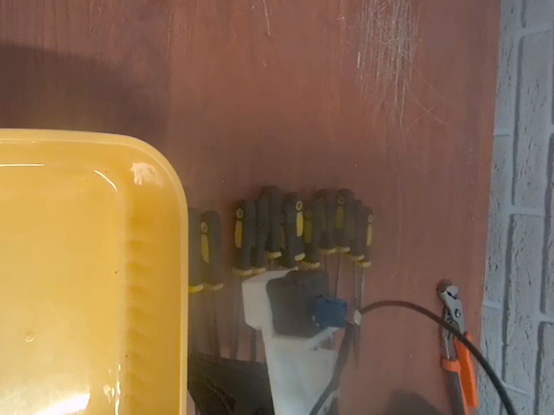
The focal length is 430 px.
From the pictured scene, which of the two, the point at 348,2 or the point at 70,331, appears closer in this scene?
the point at 70,331

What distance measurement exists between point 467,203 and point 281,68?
412 millimetres

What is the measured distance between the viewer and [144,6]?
11.84 inches

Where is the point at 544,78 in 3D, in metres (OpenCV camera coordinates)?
(0.403, -0.194, 0.754)

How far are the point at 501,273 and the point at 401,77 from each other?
0.40 metres

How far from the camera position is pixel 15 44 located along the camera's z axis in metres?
0.24

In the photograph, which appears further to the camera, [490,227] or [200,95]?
[490,227]

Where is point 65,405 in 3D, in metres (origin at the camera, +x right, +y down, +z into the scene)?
(-0.146, 0.128, 0.286)

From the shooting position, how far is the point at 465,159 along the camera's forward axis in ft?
2.26

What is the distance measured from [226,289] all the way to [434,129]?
380mm

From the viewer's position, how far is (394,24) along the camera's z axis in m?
0.54

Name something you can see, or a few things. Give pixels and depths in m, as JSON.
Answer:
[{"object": "yellow storage box", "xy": [15, 270], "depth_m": 0.252}]

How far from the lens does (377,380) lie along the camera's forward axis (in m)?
0.56

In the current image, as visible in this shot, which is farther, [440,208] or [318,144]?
[440,208]

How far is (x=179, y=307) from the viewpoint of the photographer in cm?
27.4

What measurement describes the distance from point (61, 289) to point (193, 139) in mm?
147

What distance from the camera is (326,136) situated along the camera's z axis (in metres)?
0.46

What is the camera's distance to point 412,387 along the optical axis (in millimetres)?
623
